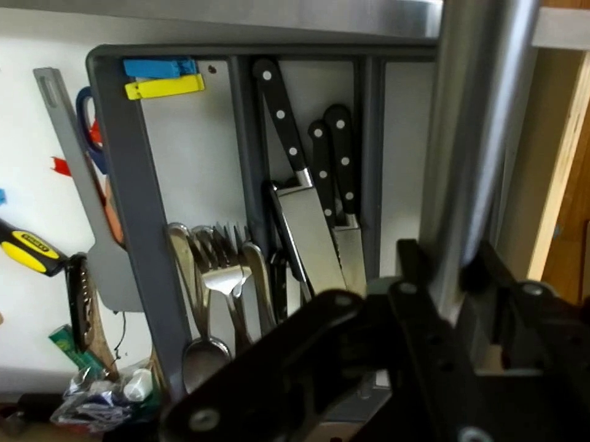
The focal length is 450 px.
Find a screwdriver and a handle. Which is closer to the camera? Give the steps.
Screwdriver: pixel (25, 247), depth ≈ 46.7 cm
Handle: pixel (336, 114), depth ≈ 39.6 cm
Compare the depths: 39.6 < 46.7
Answer: handle
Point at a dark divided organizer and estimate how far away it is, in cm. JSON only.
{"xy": [120, 115], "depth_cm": 38.6}
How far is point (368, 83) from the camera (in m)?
0.372
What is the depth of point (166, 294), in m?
0.487
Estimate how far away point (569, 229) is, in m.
1.228
